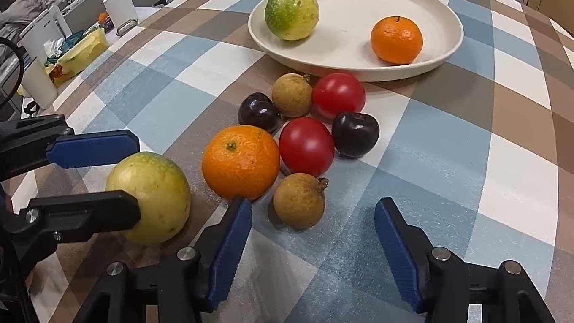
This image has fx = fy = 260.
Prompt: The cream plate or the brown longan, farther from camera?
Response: the cream plate

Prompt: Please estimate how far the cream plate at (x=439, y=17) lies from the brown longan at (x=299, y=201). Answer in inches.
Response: 9.4 inches

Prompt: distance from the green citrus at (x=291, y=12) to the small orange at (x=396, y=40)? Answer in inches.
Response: 3.5 inches

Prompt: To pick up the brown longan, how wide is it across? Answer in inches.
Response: 1.0 inches

